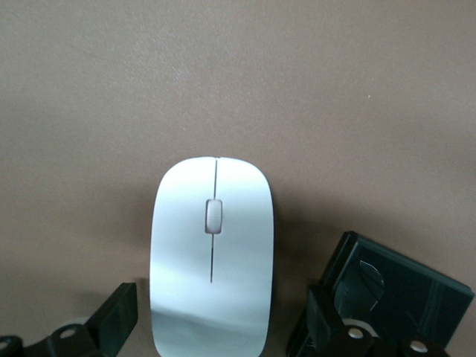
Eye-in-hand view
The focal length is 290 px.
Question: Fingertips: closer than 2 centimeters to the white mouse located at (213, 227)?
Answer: No.

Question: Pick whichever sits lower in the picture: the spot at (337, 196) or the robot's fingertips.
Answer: The robot's fingertips.

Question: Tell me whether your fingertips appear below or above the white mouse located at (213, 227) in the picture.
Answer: Below.

